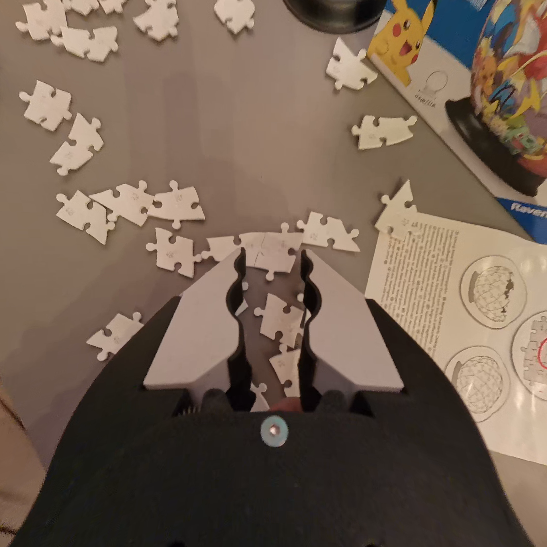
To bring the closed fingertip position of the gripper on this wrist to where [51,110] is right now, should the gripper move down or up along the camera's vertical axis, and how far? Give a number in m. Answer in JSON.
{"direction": "up", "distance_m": 0.104}

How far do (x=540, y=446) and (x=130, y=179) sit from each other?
1.125 ft

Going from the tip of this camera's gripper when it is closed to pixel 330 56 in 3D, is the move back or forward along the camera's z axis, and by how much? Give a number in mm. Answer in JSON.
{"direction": "forward", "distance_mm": 23}

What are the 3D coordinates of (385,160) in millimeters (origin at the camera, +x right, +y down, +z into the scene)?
(84, -84, 171)

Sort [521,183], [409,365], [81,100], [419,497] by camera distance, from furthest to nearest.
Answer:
[81,100]
[521,183]
[409,365]
[419,497]

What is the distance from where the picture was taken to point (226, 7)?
17.4 cm

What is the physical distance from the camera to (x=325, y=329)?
0.079 meters

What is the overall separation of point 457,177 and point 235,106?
17.4 cm

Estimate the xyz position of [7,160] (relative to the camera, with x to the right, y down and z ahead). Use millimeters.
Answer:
(-193, -82, 167)

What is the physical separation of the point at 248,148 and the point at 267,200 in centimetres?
4.2

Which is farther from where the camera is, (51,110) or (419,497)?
(51,110)

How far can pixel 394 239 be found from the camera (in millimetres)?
167

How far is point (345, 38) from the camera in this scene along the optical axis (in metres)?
0.176

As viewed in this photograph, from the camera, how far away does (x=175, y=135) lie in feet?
0.558

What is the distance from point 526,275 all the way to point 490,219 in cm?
4.7

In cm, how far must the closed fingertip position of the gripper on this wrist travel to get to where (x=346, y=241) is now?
5.3

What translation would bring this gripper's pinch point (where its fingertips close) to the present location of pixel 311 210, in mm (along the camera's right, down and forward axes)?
(27, -32, 16)

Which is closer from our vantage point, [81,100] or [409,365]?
[409,365]

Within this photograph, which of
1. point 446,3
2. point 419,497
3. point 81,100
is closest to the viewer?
point 419,497

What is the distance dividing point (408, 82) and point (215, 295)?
20.0 centimetres

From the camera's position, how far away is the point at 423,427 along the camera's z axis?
0.054m

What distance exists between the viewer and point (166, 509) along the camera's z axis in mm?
39

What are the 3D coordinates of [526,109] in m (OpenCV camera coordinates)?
(0.137, -0.089, 0.124)

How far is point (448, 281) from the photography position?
0.164m

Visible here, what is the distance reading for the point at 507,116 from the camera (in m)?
0.132

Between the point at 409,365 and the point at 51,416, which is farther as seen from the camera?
the point at 51,416

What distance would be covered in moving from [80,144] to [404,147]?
0.238 metres
